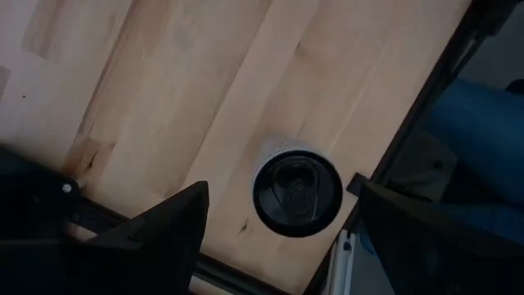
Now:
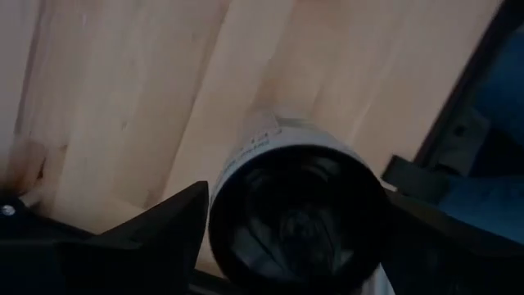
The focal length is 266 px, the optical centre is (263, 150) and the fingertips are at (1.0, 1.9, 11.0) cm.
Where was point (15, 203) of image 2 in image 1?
[72, 183]
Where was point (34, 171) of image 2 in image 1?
[86, 162]
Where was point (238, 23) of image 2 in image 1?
[251, 67]
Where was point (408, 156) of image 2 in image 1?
[368, 174]
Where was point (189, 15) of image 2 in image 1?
[217, 58]
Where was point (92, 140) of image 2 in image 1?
[134, 142]
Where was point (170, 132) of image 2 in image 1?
[193, 140]
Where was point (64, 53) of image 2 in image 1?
[125, 78]
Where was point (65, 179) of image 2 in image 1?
[108, 170]
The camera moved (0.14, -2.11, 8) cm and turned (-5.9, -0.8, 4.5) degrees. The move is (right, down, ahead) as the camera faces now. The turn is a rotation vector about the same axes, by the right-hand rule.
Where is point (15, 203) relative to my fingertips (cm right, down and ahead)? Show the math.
Match in image 1: (72, 183)
Lens distortion: small
With the camera's turn undone = (72, 183) rotated by (5.9, 0.8, -4.5) degrees = (82, 170)
Disparity in x = 82 - 15 = 67 px
Pixels from centre = 82 - 263 = -181 px
Depth = (focal length × move right - pixels from centre × move ahead) / disparity = (266 × 0.14 - (-181) × 8) / 67 = (37.24 - (-1448)) / 67 = 1485.24 / 67 = 22.2 cm
Right of the camera ≈ -21.0 cm
Down from the camera ≈ 4.5 cm
From the fingertips = (right, down, depth) - fingertips = (-21.0, 4.5, 22.2) - (1.0, 1.9, 11.0) = (-22.0, 2.6, 11.2) cm
Would the fingertips close on that exact spot? no
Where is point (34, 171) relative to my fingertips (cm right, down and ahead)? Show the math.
Match in image 1: (86, 162)
Lens distortion: small
With the camera's turn undone = (86, 162) rotated by (5.9, 0.8, -4.5) degrees = (92, 148)
Disparity in x = 92 - 34 = 58 px
Pixels from centre = 92 - 263 = -171 px
Depth = (focal length × move right - pixels from centre × move ahead) / disparity = (266 × 0.14 - (-171) × 8) / 58 = (37.24 - (-1368)) / 58 = 1405.24 / 58 = 24.2 cm
Right of the camera ≈ -21.1 cm
Down from the camera ≈ 2.0 cm
From the fingertips = (right, down, depth) - fingertips = (-21.1, 2.0, 24.2) - (1.0, 1.9, 11.0) = (-22.1, 0.1, 13.2) cm
Would the fingertips close on that exact spot? no
